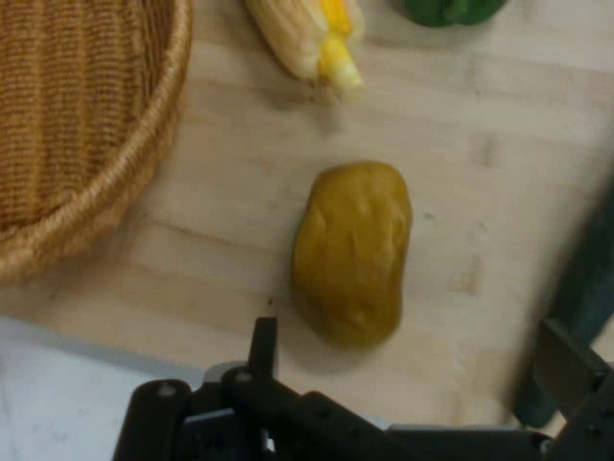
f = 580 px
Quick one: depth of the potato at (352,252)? roughly 0.258 meters
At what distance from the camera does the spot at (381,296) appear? roughly 0.257 meters
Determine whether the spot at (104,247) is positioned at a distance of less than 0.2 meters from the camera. no
